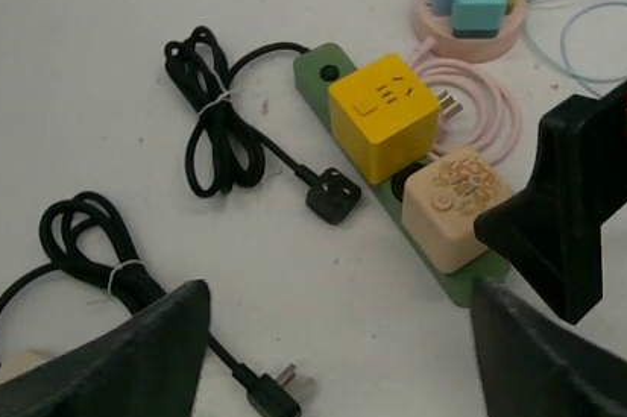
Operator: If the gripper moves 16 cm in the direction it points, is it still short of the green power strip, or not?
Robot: Yes.
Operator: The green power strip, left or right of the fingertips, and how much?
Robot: Left: 3.5 cm.
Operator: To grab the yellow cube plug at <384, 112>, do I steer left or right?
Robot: Right.
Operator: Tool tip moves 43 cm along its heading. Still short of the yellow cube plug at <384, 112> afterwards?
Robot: No.
